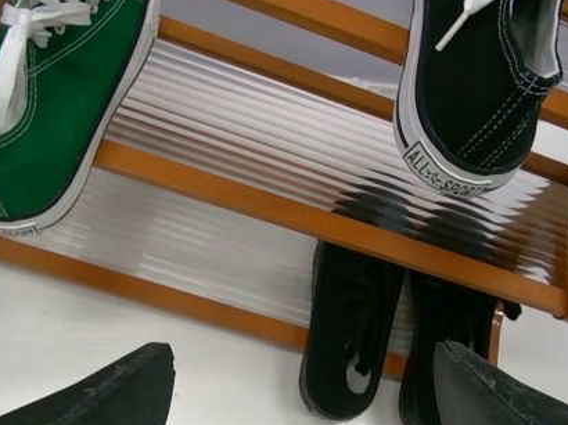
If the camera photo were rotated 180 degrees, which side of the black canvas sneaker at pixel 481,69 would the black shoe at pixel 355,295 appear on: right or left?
right
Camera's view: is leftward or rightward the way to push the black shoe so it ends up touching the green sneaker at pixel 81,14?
leftward
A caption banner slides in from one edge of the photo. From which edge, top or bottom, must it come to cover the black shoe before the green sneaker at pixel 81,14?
bottom
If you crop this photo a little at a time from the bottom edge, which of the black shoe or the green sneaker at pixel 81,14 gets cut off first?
the black shoe
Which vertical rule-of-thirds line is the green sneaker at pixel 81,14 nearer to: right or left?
left
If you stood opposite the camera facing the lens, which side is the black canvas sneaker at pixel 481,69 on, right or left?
left
